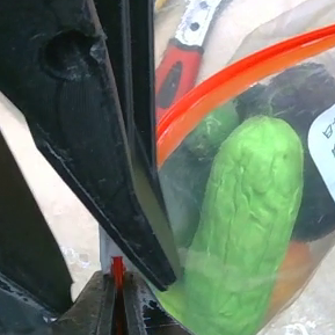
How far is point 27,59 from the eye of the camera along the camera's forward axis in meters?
0.069

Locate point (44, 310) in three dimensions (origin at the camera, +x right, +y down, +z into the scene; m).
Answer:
(-0.031, 0.035, 0.123)

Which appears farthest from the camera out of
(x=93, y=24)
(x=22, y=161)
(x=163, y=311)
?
(x=22, y=161)

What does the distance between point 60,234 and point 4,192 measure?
0.918 ft

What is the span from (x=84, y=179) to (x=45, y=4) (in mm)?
39

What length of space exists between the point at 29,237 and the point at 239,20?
1.120 feet

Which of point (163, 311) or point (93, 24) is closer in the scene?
point (93, 24)

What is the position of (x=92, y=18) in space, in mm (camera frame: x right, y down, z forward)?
(-10, -20, 68)

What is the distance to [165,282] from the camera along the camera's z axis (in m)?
0.127

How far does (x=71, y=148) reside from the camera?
0.087m

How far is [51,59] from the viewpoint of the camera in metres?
0.073

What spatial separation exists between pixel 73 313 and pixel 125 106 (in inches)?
1.83

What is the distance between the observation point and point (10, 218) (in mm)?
120

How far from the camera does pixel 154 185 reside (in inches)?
4.95

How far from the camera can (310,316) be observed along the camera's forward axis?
364 millimetres

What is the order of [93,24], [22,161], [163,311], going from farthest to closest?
[22,161] > [163,311] > [93,24]

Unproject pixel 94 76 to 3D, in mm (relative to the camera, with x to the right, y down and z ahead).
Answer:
(-11, -14, 77)

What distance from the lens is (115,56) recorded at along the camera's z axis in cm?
11.0

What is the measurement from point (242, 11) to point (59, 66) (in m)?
0.377

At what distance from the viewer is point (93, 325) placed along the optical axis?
9.7 centimetres

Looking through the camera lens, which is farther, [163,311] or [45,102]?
[163,311]

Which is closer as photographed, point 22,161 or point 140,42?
point 140,42
